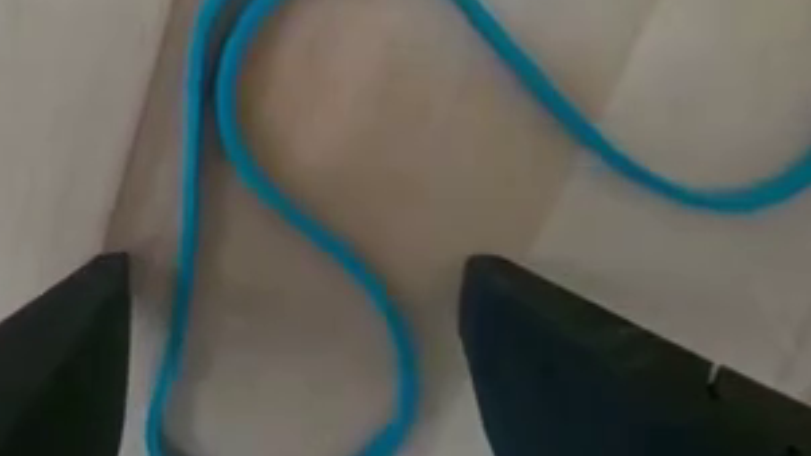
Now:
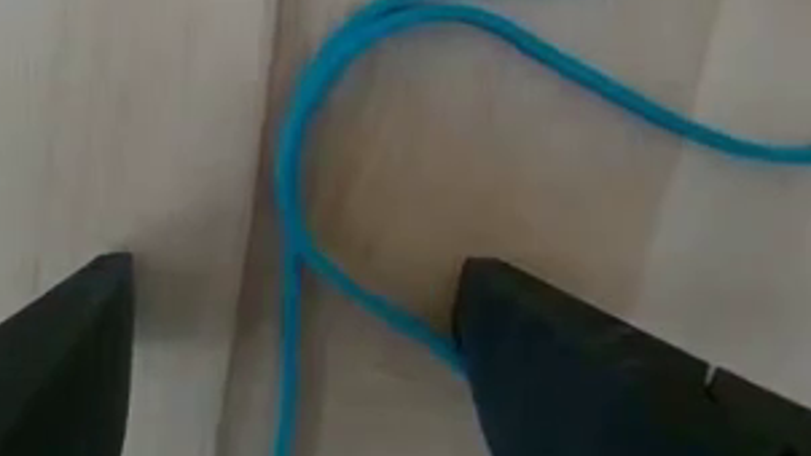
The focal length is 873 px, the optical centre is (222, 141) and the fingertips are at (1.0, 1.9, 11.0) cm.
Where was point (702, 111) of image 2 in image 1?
[612, 120]
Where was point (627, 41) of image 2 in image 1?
[554, 21]
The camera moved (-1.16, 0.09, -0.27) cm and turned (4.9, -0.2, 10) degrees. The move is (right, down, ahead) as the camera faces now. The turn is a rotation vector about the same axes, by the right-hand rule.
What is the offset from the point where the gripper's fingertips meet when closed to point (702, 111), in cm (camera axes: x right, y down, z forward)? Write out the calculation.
Match in image 1: (612, 120)
Lens distortion: small
With the camera's turn undone = (612, 120) rotated by (-4.9, 0.2, -10) degrees = (612, 127)
Parallax in x = 612 - 702 = -90 px
Pixels from centre = 612 - 222 = 390 px
Depth = (focal length * move right - pixels from centre * move ahead) / parallax = (873 * (-1.16) - 390 * (-0.27)) / (-90) = (-1012.68 - (-105.3)) / (-90) = -907.38 / (-90) = 10.1 cm
Right of the camera = (x - centre x) * depth / focal length = (702 - 222) * 10.1 / 873 = 5.6 cm
Down from the camera = (y - centre y) * depth / focal length = (111 - 141) * 10.1 / 873 = -0.3 cm
From the fingertips = (right, down, depth) - fingertips = (5.6, -0.3, 10.1) - (1.0, 1.9, 11.0) = (4.6, -2.2, -0.9) cm
Would the fingertips close on that exact spot? no
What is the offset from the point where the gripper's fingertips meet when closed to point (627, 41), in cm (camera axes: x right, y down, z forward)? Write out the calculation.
Match in image 1: (554, 21)
Lens distortion: small
With the camera's turn undone = (554, 21) rotated by (-4.9, 0.2, -10) degrees = (535, 41)
Parallax in x = 535 - 627 = -92 px
Pixels from centre = 535 - 222 = 313 px
Depth = (focal length * move right - pixels from centre * move ahead) / parallax = (873 * (-1.16) - 313 * (-0.27)) / (-92) = (-1012.68 - (-84.51)) / (-92) = -928.17 / (-92) = 10.1 cm
Right of the camera = (x - centre x) * depth / focal length = (627 - 222) * 10.1 / 873 = 4.7 cm
Down from the camera = (y - centre y) * depth / focal length = (41 - 141) * 10.1 / 873 = -1.2 cm
From the fingertips = (right, down, depth) - fingertips = (4.7, -1.2, 10.1) - (1.0, 1.9, 11.0) = (3.7, -3.1, -0.9) cm
Would the fingertips close on that exact spot? no
